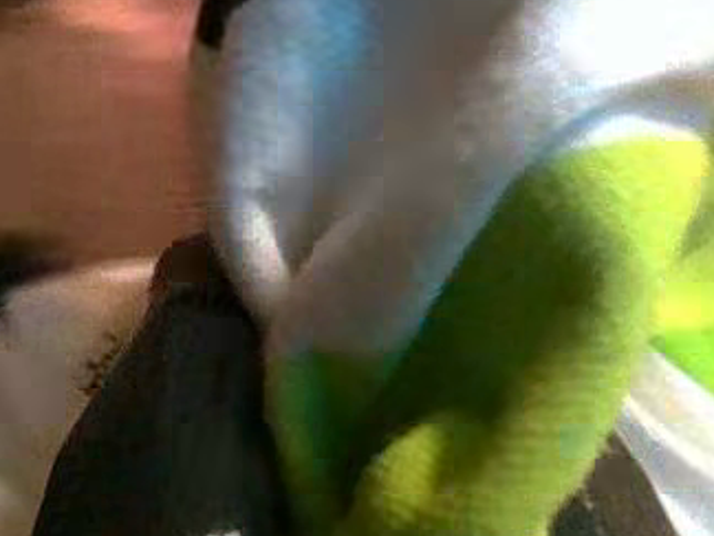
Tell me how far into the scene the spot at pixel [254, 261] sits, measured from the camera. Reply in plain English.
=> The picture puts the spot at pixel [254, 261] at a depth of 66 mm.
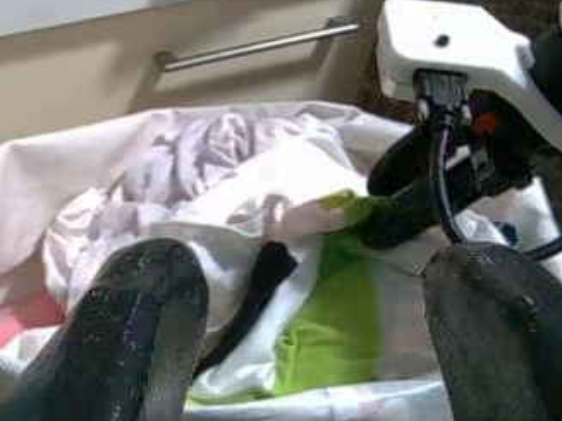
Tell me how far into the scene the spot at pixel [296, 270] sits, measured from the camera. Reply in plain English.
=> The picture puts the spot at pixel [296, 270] at a depth of 362 mm.
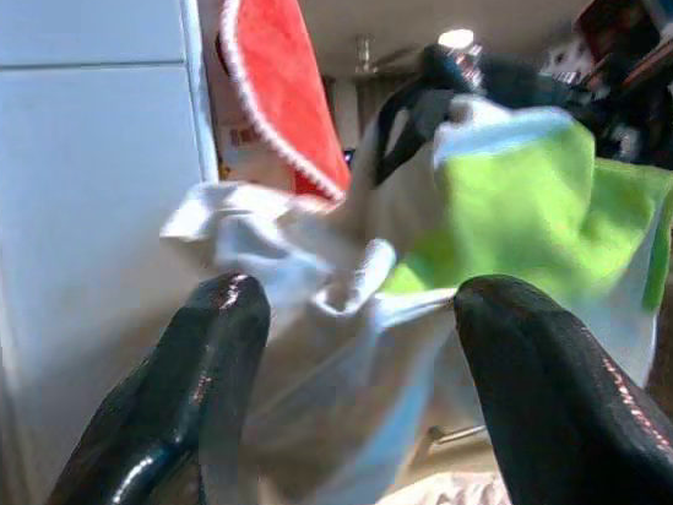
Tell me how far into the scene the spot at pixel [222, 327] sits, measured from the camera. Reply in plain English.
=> The picture puts the spot at pixel [222, 327] at a depth of 75 mm.
